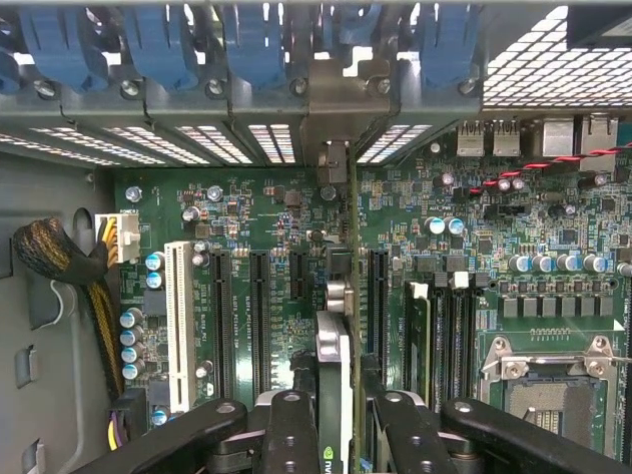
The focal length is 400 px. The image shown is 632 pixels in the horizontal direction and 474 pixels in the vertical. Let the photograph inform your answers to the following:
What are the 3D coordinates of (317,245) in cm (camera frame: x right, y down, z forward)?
(0.1, 0.4, 20.7)

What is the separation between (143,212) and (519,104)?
186 mm

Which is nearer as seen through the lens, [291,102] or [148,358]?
[291,102]

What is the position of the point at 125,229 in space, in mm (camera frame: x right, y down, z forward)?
(-91, -3, 187)

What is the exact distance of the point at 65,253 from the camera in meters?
0.139

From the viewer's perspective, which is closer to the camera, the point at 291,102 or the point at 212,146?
the point at 291,102

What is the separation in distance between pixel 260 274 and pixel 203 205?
1.82 inches

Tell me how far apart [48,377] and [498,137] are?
229mm

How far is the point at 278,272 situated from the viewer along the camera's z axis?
0.682 feet

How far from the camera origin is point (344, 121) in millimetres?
105

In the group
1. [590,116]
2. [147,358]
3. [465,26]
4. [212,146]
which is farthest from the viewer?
[147,358]

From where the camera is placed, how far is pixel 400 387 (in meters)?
0.211

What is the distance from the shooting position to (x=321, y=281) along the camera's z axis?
0.208 m

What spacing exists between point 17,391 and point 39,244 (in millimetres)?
58

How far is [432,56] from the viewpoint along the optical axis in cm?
8.5

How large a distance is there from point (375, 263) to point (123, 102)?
0.140 meters

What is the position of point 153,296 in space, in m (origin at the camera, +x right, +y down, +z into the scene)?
(-0.084, 0.031, 0.203)

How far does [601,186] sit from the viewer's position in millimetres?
209

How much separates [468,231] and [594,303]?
0.259ft

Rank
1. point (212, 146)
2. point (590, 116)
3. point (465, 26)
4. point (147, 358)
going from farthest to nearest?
1. point (147, 358)
2. point (590, 116)
3. point (212, 146)
4. point (465, 26)

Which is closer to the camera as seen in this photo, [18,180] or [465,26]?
[465,26]

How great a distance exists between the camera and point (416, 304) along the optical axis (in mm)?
194

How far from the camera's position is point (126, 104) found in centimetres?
9.5
